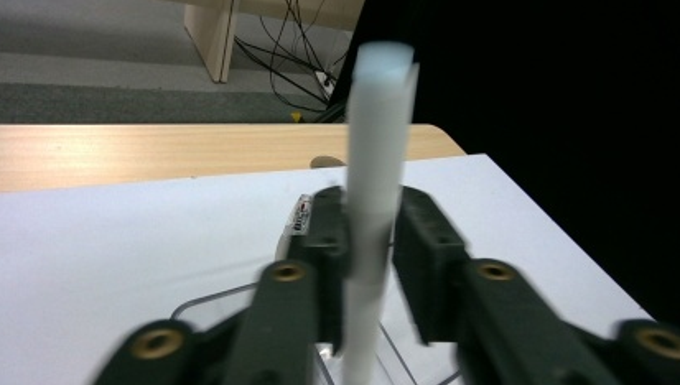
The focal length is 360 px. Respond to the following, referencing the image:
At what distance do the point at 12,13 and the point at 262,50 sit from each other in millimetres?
1077

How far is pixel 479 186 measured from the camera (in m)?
0.44

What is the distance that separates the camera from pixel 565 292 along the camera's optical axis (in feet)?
1.18

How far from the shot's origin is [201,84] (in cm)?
159.7

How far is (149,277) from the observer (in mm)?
223

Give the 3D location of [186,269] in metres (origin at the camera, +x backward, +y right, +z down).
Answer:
(-0.236, -0.102, 0.051)

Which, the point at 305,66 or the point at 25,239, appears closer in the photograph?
the point at 25,239

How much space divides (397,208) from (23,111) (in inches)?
58.92

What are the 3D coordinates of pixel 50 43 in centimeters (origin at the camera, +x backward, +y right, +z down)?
(-142.0, -117.5, -60.5)

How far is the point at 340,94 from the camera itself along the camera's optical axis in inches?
56.37

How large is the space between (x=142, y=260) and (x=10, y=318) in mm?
66

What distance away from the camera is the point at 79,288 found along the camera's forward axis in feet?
0.67

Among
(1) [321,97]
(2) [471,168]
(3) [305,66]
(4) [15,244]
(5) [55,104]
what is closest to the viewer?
(4) [15,244]

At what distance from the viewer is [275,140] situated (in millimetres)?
404

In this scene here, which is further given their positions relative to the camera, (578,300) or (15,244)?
(578,300)

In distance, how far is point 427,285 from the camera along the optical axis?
0.252 ft

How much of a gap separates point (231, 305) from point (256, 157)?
18.1 centimetres

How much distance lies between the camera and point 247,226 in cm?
27.9

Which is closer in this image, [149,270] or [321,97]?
[149,270]

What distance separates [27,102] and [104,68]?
0.35 metres

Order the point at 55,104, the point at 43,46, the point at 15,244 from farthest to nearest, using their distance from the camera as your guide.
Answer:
the point at 43,46 > the point at 55,104 > the point at 15,244

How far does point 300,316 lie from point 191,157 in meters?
0.32

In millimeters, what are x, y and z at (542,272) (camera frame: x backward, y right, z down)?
(-369, 210, 83)
